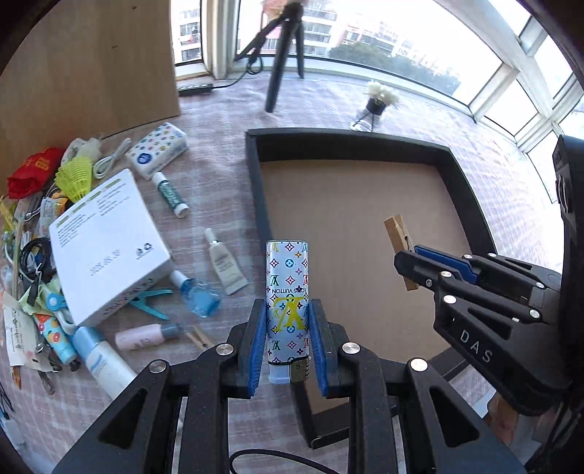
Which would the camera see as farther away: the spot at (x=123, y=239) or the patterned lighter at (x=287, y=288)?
the spot at (x=123, y=239)
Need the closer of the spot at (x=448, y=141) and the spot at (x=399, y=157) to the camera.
the spot at (x=399, y=157)
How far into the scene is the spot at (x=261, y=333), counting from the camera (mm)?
approx. 96 millimetres
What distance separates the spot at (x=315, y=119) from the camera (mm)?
approx. 315 millimetres
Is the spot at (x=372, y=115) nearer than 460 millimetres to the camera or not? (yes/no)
yes
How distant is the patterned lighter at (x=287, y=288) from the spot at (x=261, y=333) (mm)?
approx. 29 millimetres
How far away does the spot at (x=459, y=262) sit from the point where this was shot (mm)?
approx. 122 millimetres
